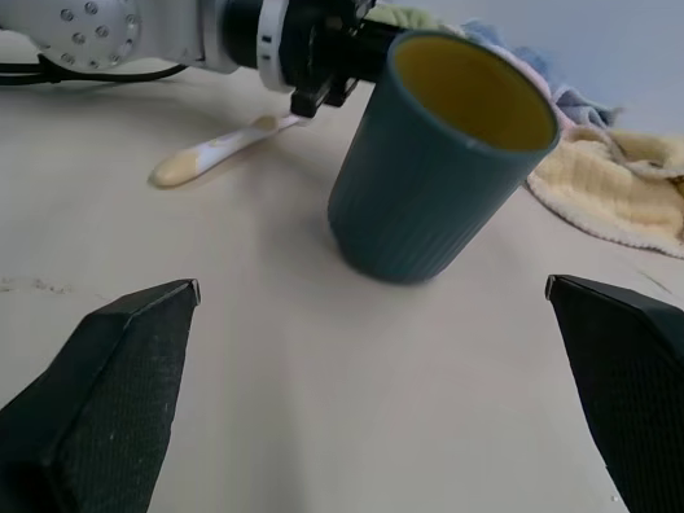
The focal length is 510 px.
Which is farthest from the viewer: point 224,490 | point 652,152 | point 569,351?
point 652,152

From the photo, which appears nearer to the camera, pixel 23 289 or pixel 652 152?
pixel 23 289

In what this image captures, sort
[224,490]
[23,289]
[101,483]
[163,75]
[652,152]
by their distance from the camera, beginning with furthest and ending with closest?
[652,152] > [163,75] > [23,289] > [224,490] > [101,483]

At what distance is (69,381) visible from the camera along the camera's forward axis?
0.208 ft

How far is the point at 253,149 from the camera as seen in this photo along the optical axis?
13.12 inches

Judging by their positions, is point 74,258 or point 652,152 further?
point 652,152

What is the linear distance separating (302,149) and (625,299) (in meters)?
0.295

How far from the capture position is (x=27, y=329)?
185 millimetres

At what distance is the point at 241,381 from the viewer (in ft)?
0.636

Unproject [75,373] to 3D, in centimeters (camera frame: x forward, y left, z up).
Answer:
(6.5, 3.3, -1.5)

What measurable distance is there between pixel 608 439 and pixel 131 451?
0.072 metres

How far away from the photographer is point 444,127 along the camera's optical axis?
7.79 inches

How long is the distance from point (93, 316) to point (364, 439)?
135mm

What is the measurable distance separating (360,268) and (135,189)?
123mm

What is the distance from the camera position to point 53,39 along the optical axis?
0.261 metres

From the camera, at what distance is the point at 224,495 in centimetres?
16.1

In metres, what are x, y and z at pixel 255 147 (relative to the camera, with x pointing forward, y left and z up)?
(0.337, 0.056, 0.072)

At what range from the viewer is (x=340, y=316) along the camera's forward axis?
0.237m

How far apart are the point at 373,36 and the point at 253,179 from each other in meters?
0.106

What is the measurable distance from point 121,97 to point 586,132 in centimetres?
47.7

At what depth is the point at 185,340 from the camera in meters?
0.098

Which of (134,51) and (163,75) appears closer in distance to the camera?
(134,51)

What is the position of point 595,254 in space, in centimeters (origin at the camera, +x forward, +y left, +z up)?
(38.8, -19.6, 0.2)
